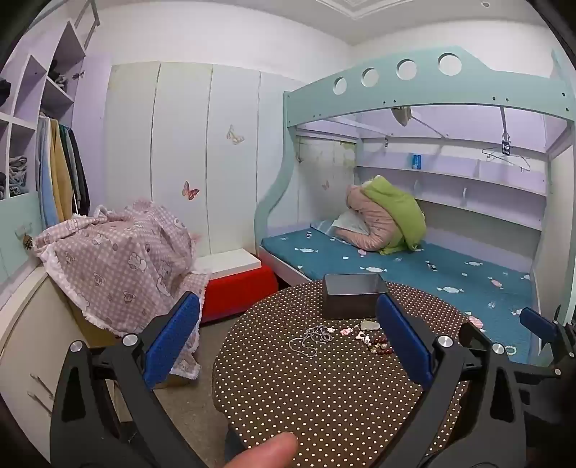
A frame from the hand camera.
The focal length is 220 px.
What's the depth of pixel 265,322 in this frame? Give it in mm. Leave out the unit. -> 455
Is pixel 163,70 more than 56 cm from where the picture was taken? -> yes
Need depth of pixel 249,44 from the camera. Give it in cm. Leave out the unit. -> 131.1
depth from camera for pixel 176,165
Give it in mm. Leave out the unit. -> 1321
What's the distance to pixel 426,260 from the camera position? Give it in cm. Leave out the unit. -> 134.8
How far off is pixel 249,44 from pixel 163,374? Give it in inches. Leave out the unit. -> 80.6
